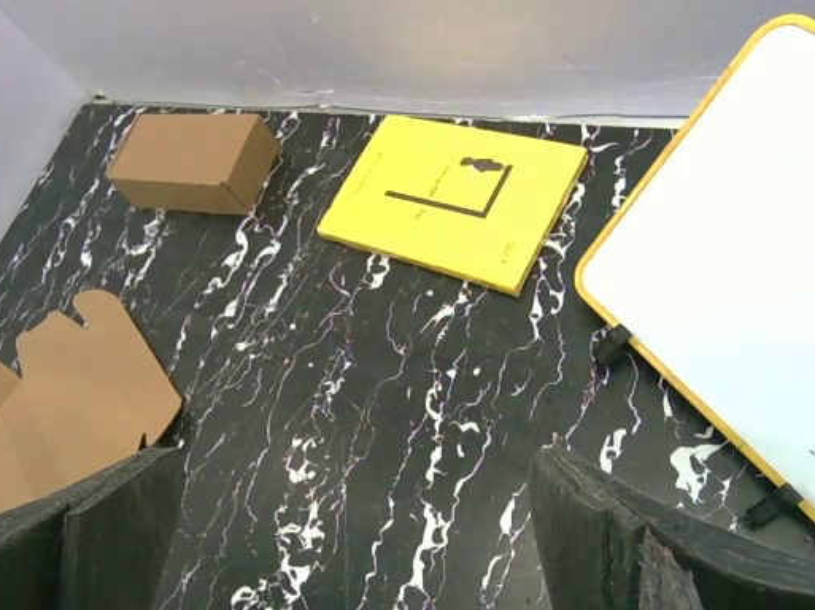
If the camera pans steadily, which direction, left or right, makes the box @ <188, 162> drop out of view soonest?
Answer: Right
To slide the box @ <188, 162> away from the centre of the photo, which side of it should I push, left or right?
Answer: Right
